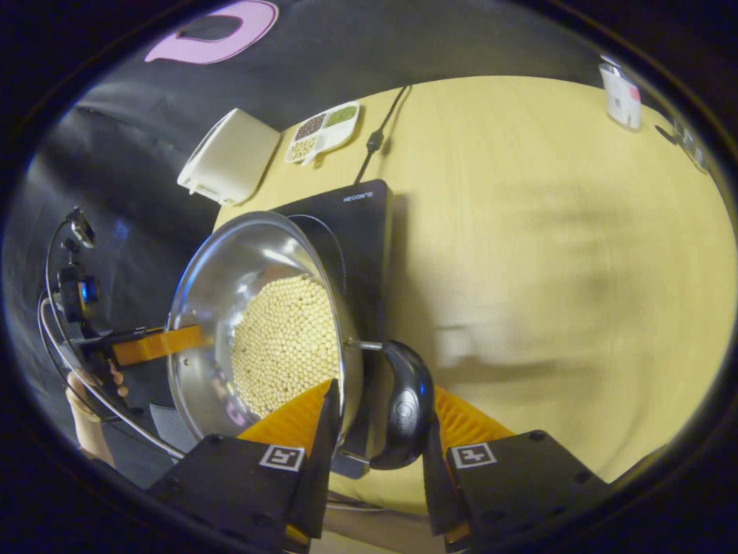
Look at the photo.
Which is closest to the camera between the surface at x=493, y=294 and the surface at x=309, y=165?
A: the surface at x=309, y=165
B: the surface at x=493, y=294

B: the surface at x=493, y=294

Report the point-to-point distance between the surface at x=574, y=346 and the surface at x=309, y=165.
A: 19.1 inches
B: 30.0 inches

A: 19.1 inches

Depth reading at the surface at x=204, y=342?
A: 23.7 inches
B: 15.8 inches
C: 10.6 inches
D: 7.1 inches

C: 10.6 inches

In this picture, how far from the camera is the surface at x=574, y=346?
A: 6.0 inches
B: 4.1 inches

A: 6.0 inches

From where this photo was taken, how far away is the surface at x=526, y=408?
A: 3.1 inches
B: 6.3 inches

B: 6.3 inches

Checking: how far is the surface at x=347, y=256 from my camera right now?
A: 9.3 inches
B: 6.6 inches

A: 9.3 inches

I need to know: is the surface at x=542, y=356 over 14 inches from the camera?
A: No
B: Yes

A: No

